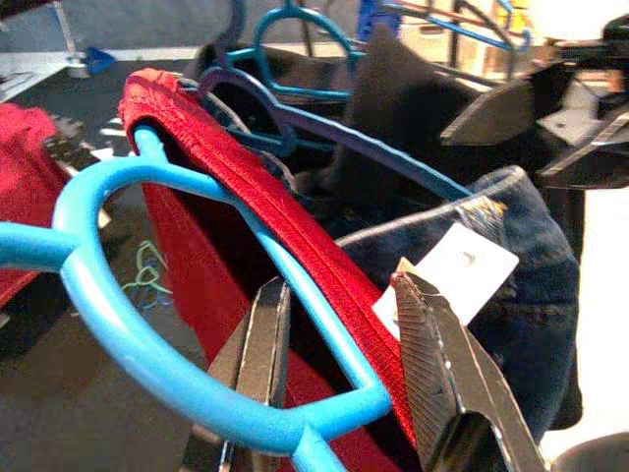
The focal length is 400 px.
Calculate the distance from the surface at (233, 348) to the surface at (474, 377). (Unit: m) Tell me briefly.
Best guess: 0.044 meters.
Estimate depth: the surface at (478, 447). (Unit: m) Tell me briefly.
Maybe 0.066 meters.
which of the surface at (451, 216) and the surface at (233, 348) does the camera see from farther away
Tell me briefly.
That would be the surface at (451, 216).
For this image, determine the depth of the surface at (493, 282). (Unit: m) Tell me briefly.
Around 0.130 meters.
how far away is the surface at (289, 215) from the camera in this shot
(Unit: m) Tell me briefly.
I'd estimate 0.111 meters.
Q: distance between the surface at (451, 216) and the surface at (289, 215), in m? Tell me briefly.
Just about 0.067 meters.
What's the distance to the surface at (474, 377) from the camera position, in m? Tell me briefly.
0.071 meters or so.
What's the camera depth reading for the surface at (276, 351), in m? Tell me briefly.
0.076 meters or so.
